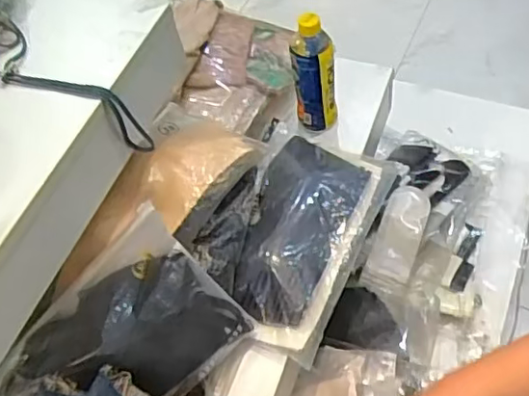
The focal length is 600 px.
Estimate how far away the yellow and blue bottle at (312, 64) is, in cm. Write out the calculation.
Opposite edges: (309, 12), (315, 132)
Real span ≈ 17.9 cm
Apparent span = √((315 − 309)² + (132 − 12)²) = 120 px
Depth = focal length × real span / apparent span = 600 × 17.9 / 120 = 89.5 cm
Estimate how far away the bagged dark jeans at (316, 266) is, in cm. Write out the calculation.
Opposite edges: (347, 151), (260, 343)
Real span ≈ 29.7 cm
Apparent span = √((347 − 260)² + (343 − 151)²) = 211 px
Depth = focal length × real span / apparent span = 600 × 29.7 / 211 = 84.5 cm
